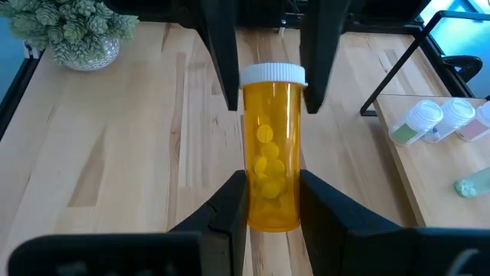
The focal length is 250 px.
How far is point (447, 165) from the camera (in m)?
0.33
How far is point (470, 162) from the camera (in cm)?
33.7
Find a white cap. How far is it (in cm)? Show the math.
Position in the image: (272, 71)
Edge pixels: (239, 75), (304, 73)
Size in the image = √((304 - 239)² + (75 - 73)²) = 65 px
True size ≈ 2.6 cm
Depth = focal length · true size / size in the image = 250 · 2.6 / 65 = 10.0 cm
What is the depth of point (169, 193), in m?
0.31
